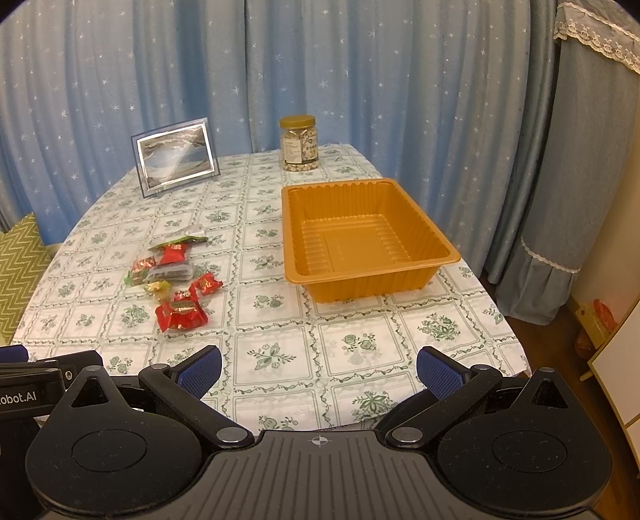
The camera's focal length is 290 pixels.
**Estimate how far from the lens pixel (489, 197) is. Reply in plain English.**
It's about 1.224 metres away.

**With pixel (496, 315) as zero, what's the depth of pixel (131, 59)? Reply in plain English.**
0.294 metres.

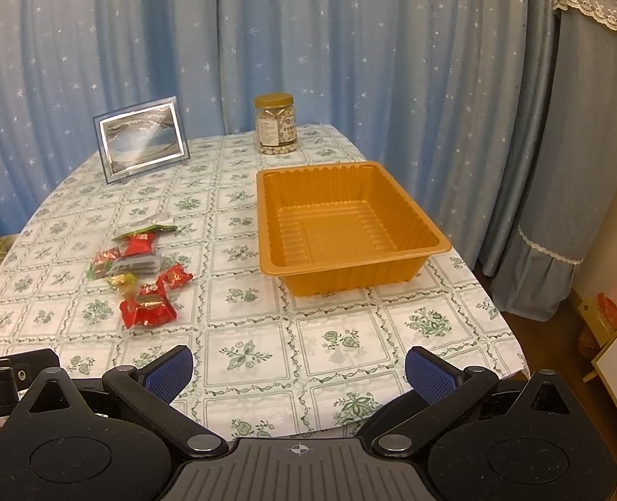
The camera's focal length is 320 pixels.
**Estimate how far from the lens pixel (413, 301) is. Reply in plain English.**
It's about 0.377 metres away.

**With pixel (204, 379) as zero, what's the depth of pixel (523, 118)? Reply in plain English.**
0.771 metres.

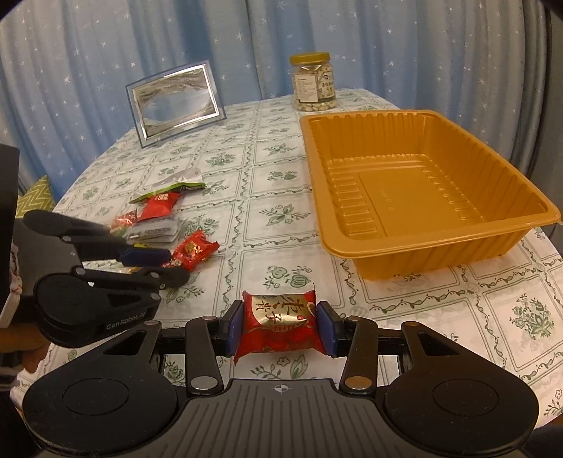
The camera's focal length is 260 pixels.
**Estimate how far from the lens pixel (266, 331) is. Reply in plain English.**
It's about 0.126 metres away.

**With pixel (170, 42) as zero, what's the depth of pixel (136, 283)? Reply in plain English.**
-0.460 metres.

